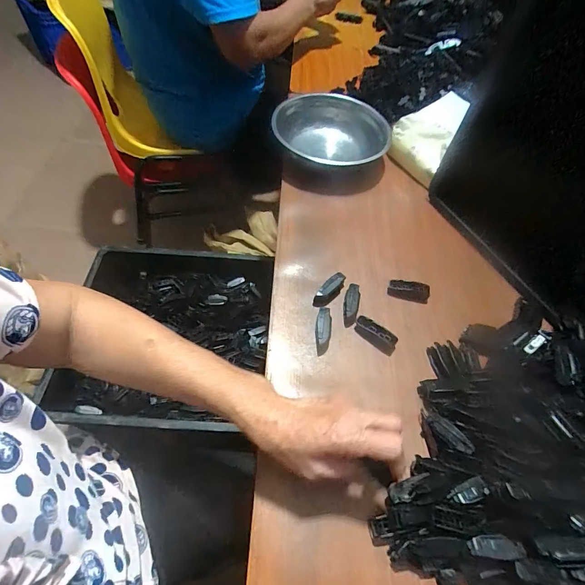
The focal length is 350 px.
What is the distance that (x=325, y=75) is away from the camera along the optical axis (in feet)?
3.394

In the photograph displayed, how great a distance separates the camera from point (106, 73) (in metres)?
0.963

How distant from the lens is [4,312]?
0.252m

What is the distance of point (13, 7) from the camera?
6.306ft

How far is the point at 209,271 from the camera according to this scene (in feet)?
3.022

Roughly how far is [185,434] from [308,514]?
359 millimetres

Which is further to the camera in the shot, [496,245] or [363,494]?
[496,245]

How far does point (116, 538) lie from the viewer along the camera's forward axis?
334 mm

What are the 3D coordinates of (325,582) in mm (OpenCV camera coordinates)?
(30, 262, 314)

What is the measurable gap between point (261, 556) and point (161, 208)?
0.984 metres

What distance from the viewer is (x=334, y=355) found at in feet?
1.418

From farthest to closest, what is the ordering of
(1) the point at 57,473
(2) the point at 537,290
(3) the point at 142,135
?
(3) the point at 142,135, (2) the point at 537,290, (1) the point at 57,473

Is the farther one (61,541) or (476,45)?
(476,45)

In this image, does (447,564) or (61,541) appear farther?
(447,564)

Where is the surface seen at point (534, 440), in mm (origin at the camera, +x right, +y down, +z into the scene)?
(242, 148, 347)

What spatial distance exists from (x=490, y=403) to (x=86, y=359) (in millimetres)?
410

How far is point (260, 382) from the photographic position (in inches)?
12.94

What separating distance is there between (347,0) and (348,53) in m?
0.325

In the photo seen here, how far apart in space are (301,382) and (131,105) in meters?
1.038

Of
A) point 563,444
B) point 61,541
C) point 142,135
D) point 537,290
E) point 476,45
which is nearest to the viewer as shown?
point 61,541

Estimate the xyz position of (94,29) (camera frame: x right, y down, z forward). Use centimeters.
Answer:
(-48.4, -64.3, 85.0)

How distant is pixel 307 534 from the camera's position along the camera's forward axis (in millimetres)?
329

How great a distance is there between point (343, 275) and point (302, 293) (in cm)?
6.3
